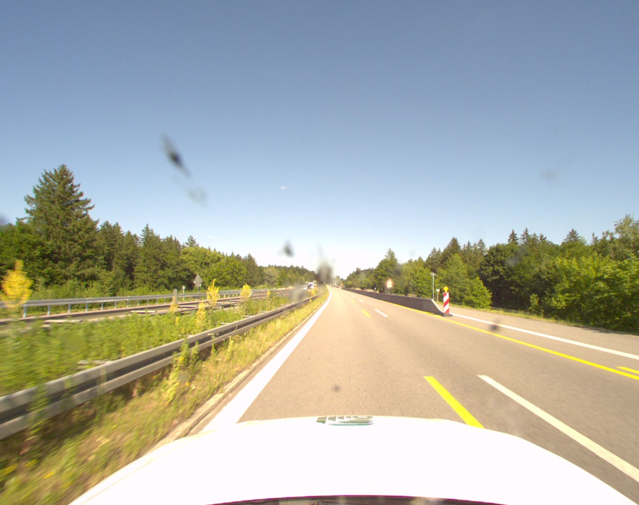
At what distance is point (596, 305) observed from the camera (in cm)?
1379

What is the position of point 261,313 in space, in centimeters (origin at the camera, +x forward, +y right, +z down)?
(1155, -192, 203)

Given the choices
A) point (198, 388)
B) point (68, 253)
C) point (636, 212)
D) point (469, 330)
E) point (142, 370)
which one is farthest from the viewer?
point (68, 253)

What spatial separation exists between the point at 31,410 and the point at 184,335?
2750 millimetres

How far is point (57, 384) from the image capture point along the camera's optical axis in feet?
9.15

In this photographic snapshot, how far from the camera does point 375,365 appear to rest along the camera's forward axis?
6.56m

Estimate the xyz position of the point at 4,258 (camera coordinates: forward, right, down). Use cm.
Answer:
(3534, -3029, 72)

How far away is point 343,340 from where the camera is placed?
9761 millimetres

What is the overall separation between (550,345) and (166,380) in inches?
334

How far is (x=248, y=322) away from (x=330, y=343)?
2243 millimetres

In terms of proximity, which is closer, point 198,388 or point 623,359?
point 198,388

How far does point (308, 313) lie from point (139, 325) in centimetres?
1302

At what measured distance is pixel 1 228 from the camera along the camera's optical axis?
38.3 m

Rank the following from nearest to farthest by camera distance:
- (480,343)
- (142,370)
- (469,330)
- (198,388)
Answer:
(142,370), (198,388), (480,343), (469,330)

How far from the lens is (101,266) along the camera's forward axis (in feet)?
154

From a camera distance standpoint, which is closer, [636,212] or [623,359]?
[623,359]

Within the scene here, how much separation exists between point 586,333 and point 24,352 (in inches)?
510

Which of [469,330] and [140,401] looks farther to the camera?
[469,330]

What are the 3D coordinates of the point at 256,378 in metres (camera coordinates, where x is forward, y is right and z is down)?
(5.77, -1.06, 2.12)

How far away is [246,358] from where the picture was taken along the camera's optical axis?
6519mm

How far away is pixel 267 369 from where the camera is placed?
22.2 feet

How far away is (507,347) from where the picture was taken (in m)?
7.96

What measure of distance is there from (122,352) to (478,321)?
1311 cm
